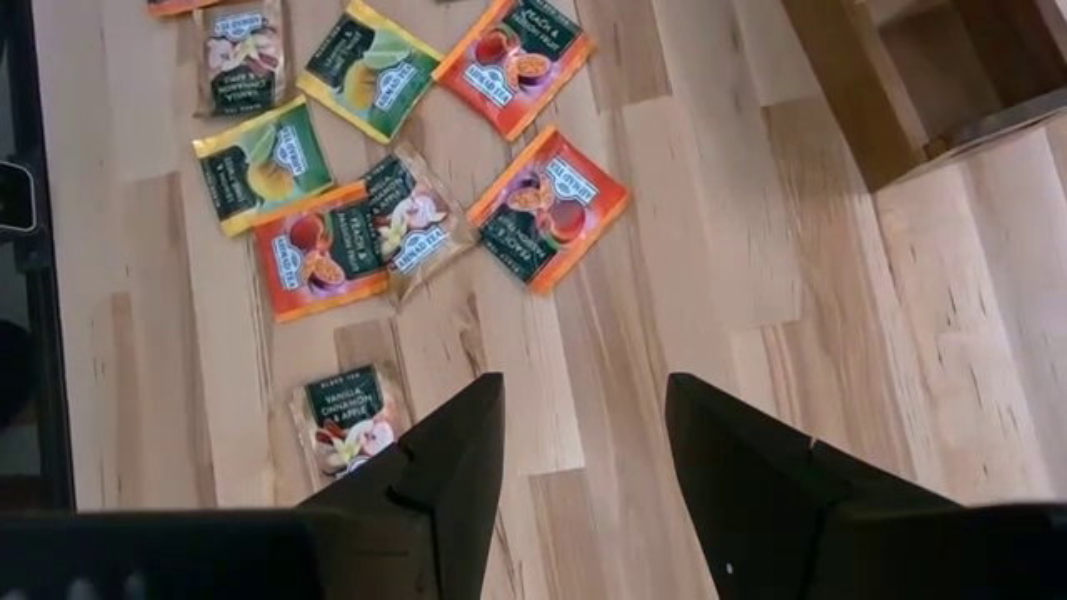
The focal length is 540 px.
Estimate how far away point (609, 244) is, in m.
0.302
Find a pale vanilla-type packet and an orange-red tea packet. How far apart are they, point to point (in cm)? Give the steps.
Pale vanilla-type packet: at (350, 415), depth ~ 31.0 cm
Orange-red tea packet: at (546, 210), depth ~ 30.4 cm
Difference in the image plane ~ 16.1 cm
Depth difference = 31.0 - 30.4 = 0.6 cm
Total distance = sqrt(difference in the image plane**2 + depth difference**2) = sqrt(16.1**2 + 0.6**2) = 16.1 cm
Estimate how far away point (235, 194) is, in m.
0.331
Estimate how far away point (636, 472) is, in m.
0.289
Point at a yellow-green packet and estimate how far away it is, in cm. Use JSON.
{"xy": [369, 74], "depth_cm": 32.6}
